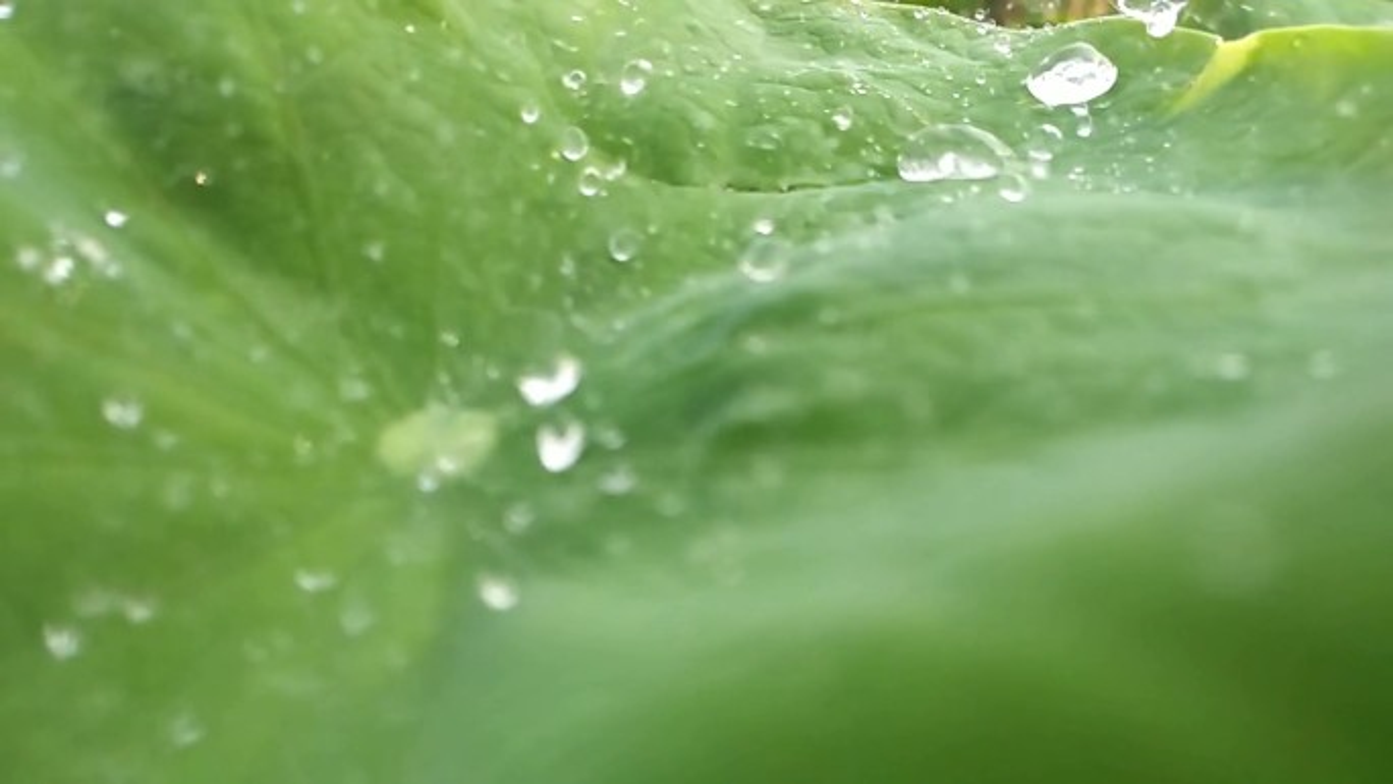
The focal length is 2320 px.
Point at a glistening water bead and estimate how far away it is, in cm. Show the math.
Pixel: (952, 155)
Opposite edges: (899, 157), (1011, 151)
Size in the image = sqrt((1011 - 899)^2 + (157 - 151)^2) = 112 px
Actual size ≈ 1.2 cm
Depth = focal length * actual size / size in the image = 2320 * 1.2 / 112 = 24.9 cm
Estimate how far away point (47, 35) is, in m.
0.238
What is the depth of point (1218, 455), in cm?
19.3
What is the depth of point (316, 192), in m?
0.238
